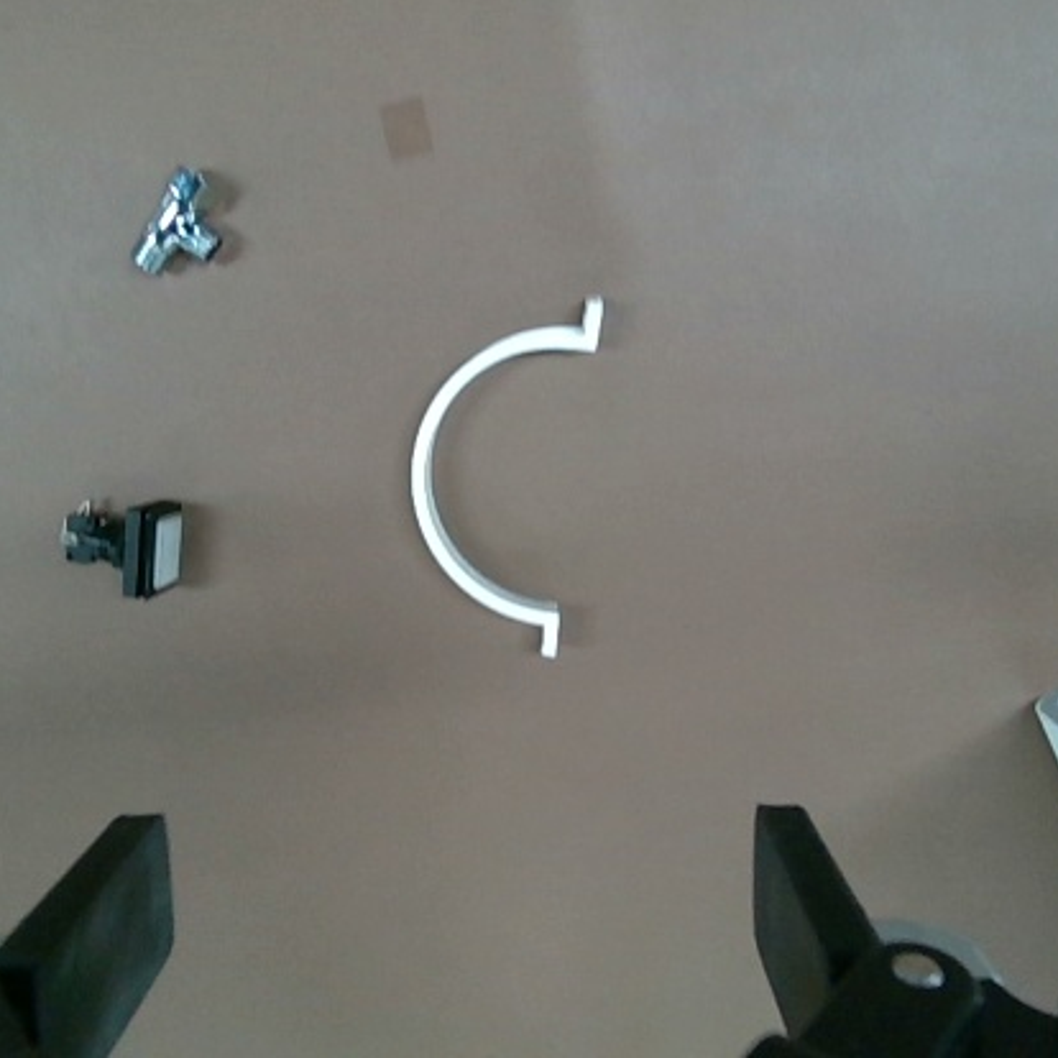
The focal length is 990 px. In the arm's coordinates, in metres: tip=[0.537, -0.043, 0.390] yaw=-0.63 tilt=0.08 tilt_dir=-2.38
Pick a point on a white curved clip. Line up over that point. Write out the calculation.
White curved clip: pixel (576, 341)
Going straight down, the gripper lands at: (520, 452)
Error right in the image ≈ 0.031 m
Error up in the image ≈ 0.062 m
Image right, in the arm's axes = (cos(yaw), sin(yaw)) = (cos(-0.63), sin(-0.63)) = (0.808, -0.589)
Image up, in the arm's axes = (-sin(yaw), cos(yaw)) = (0.589, 0.808)
Move = error right × image right + error up × image up = 0.031 × (0.808, -0.589) + 0.062 × (0.589, 0.808) = (0.062, 0.032) m
Goal = tip + move = (0.537, -0.043) + (0.062, 0.032) = (0.599, -0.011) m
Length of the move = √(0.062² + 0.032²) = 0.070 m
Lined up before moving (within 0.02 m)? 0.070 ≥ 0.02, so no
